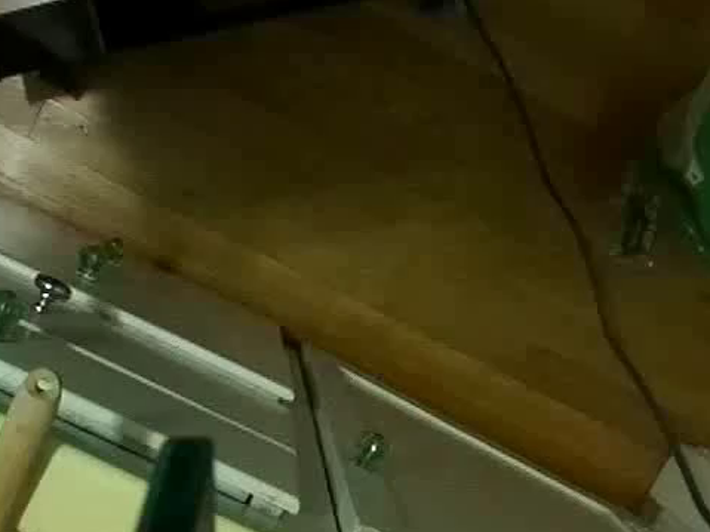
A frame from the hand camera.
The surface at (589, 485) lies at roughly 161.6cm from the camera.
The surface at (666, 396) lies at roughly 160.6cm from the camera.
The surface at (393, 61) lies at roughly 153.6cm from the camera.
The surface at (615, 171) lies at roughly 157.3cm from the camera.
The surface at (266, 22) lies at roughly 152.2cm from the camera.
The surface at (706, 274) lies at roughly 159.5cm from the camera.
